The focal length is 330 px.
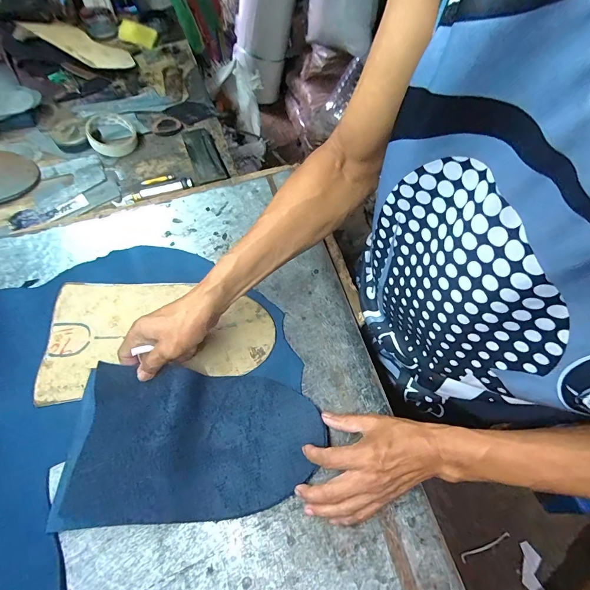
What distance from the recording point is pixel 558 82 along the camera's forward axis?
0.528ft

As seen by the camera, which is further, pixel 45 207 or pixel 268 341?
pixel 45 207

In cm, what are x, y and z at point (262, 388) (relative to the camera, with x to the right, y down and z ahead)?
(-4.1, 11.9, 42.7)

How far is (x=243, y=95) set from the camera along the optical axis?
1045mm

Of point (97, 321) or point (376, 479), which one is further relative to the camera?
point (97, 321)

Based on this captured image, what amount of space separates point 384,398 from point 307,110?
1779 mm

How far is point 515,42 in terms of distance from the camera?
6.43 inches

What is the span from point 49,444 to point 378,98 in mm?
529

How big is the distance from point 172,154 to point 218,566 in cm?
65.1

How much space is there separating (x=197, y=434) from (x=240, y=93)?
1031 millimetres

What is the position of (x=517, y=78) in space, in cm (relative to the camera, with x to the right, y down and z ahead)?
(11.5, -11.2, 17.3)

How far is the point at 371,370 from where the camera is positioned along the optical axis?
44.1 cm

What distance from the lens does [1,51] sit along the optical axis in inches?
27.76

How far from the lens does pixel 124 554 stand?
0.355 m

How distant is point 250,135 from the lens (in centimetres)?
101.7

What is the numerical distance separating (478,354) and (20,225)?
700mm

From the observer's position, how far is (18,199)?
589 millimetres

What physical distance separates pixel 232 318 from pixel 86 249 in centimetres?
26.2

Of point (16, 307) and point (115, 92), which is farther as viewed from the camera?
point (115, 92)

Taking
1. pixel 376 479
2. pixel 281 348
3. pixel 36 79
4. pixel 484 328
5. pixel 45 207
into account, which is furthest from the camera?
pixel 36 79

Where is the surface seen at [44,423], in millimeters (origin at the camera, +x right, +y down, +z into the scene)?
(-324, 166, 432)

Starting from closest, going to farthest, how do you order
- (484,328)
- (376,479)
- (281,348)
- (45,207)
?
(484,328) → (376,479) → (281,348) → (45,207)

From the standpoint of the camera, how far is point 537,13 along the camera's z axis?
0.152 metres
